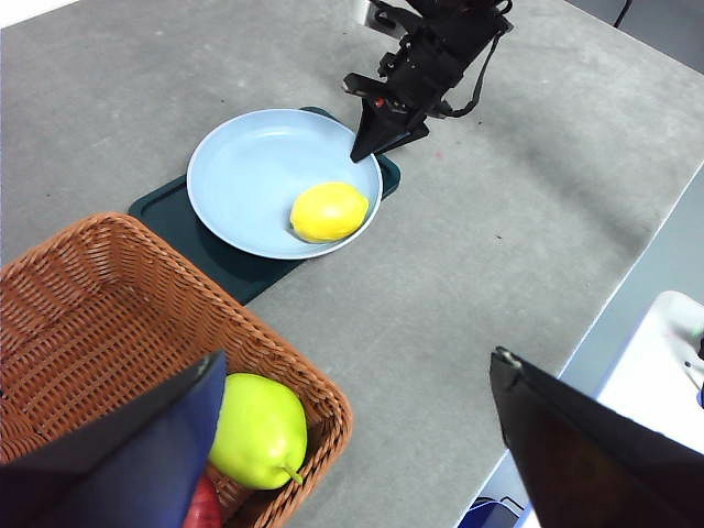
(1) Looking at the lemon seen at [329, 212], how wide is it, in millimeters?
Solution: It measures about 76mm.
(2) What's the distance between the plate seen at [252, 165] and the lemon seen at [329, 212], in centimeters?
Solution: Looks like 13.9cm.
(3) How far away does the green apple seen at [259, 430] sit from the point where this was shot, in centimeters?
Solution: Roughly 33.3cm.
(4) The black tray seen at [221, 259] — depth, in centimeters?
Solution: About 49.7cm.
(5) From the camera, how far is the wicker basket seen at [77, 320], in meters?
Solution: 0.438m from the camera.
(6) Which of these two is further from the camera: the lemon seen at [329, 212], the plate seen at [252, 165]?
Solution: The plate is the more distant one.
